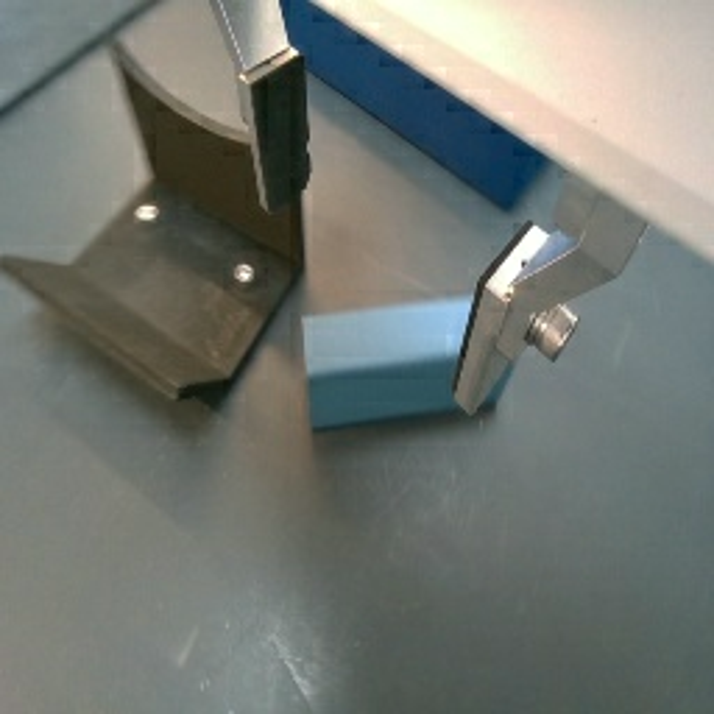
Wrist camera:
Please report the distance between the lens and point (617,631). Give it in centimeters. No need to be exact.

19 centimetres

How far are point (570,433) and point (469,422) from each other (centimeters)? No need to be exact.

5 centimetres

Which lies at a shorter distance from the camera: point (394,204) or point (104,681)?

point (104,681)

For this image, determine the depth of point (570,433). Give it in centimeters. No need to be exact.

23 centimetres

